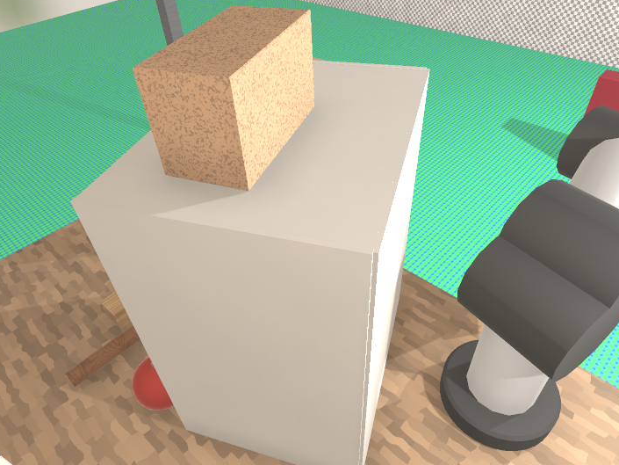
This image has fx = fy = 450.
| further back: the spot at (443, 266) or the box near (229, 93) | the spot at (443, 266) |
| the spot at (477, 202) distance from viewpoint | 186.2cm |
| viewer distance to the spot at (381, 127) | 39.3cm |
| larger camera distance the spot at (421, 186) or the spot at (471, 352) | the spot at (421, 186) |
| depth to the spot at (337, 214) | 30.6cm |
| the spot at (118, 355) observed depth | 66.2cm |
